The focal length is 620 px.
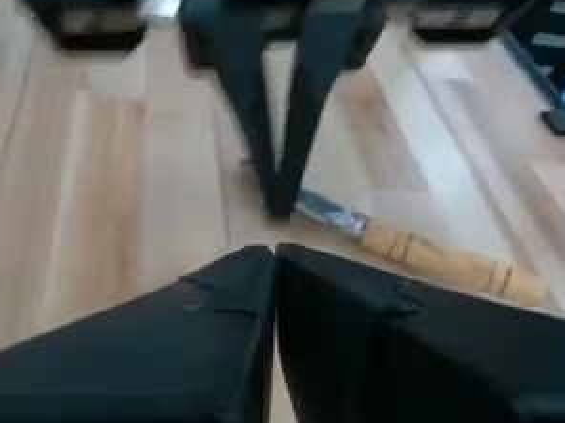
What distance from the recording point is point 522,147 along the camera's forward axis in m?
0.45

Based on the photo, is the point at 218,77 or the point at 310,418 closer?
the point at 310,418

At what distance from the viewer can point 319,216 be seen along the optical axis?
34.6 cm

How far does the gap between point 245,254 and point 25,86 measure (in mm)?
325

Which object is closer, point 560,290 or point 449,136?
point 560,290

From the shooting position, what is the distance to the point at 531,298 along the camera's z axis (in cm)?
32.0

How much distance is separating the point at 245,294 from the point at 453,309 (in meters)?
0.02

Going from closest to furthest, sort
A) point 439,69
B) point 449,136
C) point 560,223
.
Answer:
1. point 560,223
2. point 449,136
3. point 439,69

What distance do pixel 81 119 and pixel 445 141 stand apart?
0.24 metres

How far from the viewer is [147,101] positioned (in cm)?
39.3

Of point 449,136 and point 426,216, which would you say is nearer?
point 426,216

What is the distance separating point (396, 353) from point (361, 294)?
1.2 centimetres

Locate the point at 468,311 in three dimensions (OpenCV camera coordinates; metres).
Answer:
(0.020, 0.011, 0.069)

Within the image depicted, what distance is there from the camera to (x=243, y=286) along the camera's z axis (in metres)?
0.08

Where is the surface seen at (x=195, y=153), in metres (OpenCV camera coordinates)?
(-0.053, -0.035, 0.366)

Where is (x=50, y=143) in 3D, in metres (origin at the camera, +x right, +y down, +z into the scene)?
(-0.134, -0.039, 0.343)

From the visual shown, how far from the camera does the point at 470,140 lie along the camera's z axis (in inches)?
17.50

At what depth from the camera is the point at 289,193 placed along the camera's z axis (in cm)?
22.0

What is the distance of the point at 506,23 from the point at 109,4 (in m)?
0.15

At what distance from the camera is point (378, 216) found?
36.5 centimetres

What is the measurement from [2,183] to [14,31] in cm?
15.9

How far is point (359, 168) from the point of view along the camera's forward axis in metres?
0.39

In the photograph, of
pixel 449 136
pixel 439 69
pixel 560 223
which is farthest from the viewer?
pixel 439 69
